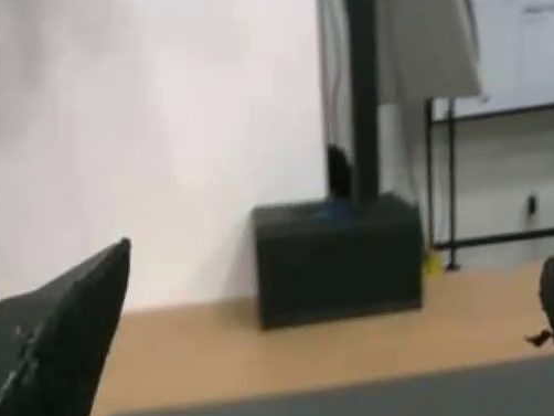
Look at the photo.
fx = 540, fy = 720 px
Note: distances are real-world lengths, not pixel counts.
**Let me check the distance from the point at <153, 398> to the point at <515, 54>.**
107.7 inches

**What's the as-the-crow-flies distance from the point at <462, 222> to the point at <546, 12>?**
36.0 inches

**Please tell me the depth of the point at <515, 54> as seen from the camera.**
109.4 inches

